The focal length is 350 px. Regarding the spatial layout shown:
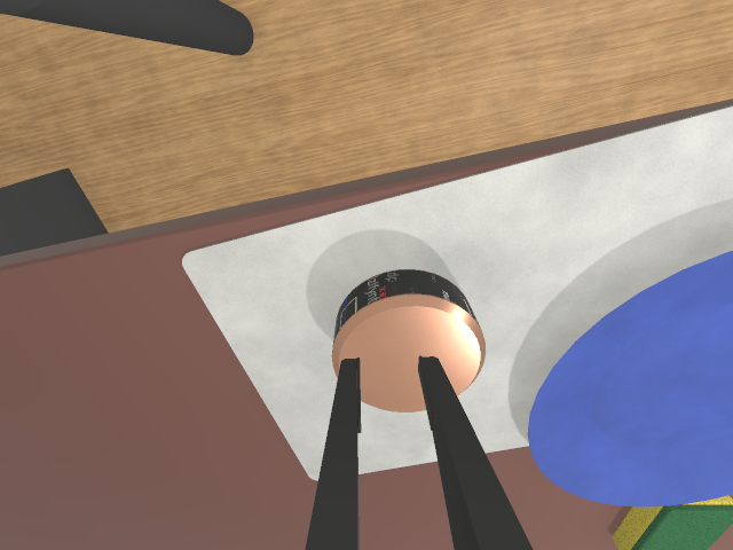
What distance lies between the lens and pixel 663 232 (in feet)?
0.627

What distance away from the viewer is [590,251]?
19.7cm

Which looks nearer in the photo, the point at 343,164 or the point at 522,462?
the point at 522,462

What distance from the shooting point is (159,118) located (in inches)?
35.53

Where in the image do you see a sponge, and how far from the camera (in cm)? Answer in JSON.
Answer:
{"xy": [675, 526], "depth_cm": 29.7}

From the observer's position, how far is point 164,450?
28.5cm

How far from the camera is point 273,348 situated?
23.0 cm

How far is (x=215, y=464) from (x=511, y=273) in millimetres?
280

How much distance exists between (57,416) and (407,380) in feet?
0.882

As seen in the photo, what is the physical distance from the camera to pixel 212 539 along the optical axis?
35.5 centimetres

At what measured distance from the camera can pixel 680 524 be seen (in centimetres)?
29.5

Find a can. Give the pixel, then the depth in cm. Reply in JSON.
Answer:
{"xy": [406, 331], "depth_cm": 18.0}

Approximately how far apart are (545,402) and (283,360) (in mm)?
176

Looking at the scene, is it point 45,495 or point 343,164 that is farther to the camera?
point 343,164

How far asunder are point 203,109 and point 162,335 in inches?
33.77

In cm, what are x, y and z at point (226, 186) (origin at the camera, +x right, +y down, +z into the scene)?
(-39.6, -25.1, 98.8)

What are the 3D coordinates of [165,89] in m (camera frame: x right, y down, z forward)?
(-0.500, -0.460, 0.871)

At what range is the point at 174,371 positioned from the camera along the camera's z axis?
242 mm

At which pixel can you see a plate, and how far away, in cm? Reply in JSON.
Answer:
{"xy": [646, 398], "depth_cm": 24.9}

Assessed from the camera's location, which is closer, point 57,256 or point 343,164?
point 57,256
